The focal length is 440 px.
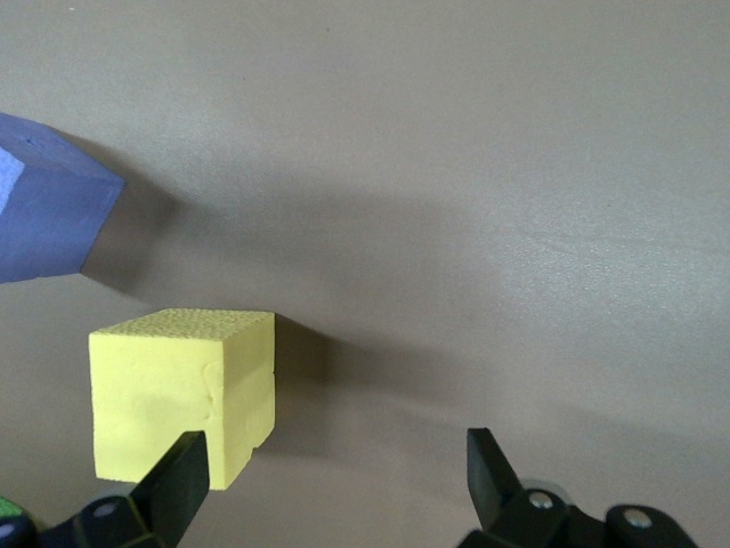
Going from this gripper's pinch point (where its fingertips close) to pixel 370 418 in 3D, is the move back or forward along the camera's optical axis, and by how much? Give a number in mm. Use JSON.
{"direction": "forward", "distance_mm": 61}

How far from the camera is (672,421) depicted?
20.5 centimetres

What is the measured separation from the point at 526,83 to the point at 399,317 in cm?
12.3

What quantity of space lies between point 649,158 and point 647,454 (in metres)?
0.138

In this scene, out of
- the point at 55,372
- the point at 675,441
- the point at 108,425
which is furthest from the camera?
the point at 55,372

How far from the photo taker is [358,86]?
21.0 cm

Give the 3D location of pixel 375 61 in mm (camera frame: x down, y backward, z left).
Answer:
(-102, -208, -4)

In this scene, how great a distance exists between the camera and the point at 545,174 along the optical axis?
203 millimetres

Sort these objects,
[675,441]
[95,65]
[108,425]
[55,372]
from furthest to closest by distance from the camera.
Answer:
[55,372] > [95,65] > [675,441] > [108,425]

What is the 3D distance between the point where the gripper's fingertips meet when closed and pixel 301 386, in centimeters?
6.9

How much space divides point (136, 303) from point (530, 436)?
21.6 cm

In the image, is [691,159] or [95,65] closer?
[691,159]

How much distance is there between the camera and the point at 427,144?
209 mm

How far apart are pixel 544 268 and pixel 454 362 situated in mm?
62

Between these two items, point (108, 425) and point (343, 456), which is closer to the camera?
point (108, 425)

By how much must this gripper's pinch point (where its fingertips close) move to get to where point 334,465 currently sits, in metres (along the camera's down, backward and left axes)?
(0.039, -0.067, 0.006)

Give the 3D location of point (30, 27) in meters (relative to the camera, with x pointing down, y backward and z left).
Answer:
(-0.130, -0.231, 0.178)

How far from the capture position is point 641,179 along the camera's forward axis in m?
0.197

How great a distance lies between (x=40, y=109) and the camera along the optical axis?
235 mm

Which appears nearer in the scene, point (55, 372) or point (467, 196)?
point (467, 196)

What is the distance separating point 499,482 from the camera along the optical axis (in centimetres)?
11.5

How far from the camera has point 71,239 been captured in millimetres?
220

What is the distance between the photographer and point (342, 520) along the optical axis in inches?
9.16

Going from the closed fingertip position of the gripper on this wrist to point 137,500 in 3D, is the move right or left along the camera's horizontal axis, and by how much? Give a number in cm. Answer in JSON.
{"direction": "left", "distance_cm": 4.8}

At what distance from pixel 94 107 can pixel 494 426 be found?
0.264m

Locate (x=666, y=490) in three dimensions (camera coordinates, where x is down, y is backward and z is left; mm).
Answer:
(102, -208, -142)

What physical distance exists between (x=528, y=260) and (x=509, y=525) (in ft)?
0.448
